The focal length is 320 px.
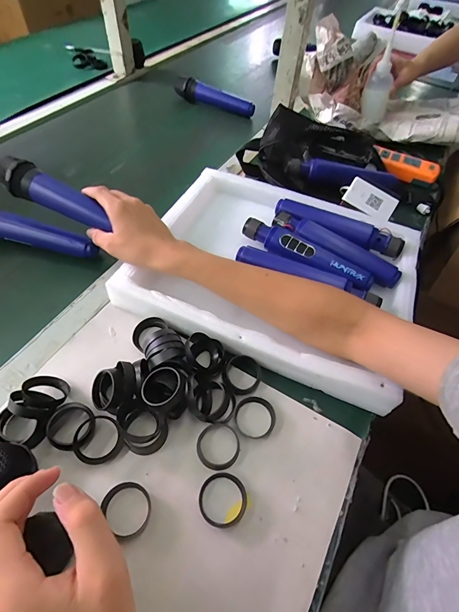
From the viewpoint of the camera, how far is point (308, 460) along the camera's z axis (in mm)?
334

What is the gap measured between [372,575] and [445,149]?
2.634ft

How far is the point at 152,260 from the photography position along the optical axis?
0.39 metres

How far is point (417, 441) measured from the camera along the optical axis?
1.847ft

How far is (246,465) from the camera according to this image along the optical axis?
1.066 feet

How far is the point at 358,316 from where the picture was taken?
339 mm

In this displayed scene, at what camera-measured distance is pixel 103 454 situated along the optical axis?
32.0 cm

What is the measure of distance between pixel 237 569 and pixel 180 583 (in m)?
0.05

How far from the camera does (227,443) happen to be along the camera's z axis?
0.33m

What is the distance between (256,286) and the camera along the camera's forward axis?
36.4 centimetres

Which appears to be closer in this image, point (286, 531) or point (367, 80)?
point (286, 531)

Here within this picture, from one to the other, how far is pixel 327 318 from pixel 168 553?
0.858 ft

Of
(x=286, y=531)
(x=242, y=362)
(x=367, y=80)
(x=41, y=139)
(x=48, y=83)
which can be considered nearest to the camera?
(x=286, y=531)

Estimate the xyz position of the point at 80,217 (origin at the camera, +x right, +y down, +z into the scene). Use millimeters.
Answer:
(-194, -116, 425)

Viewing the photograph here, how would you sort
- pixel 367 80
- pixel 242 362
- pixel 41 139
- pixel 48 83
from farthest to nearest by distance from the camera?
pixel 48 83
pixel 367 80
pixel 41 139
pixel 242 362

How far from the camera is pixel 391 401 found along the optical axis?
338mm

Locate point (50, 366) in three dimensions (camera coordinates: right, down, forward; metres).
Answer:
(-0.202, 0.068, 0.365)

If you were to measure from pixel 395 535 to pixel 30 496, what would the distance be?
408 millimetres

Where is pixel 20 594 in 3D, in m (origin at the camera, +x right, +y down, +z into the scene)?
(-0.109, 0.150, 0.168)

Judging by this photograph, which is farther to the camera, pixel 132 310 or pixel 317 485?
pixel 132 310

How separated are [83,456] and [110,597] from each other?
0.491ft

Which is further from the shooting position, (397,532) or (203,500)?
(397,532)

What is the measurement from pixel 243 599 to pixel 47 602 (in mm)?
168
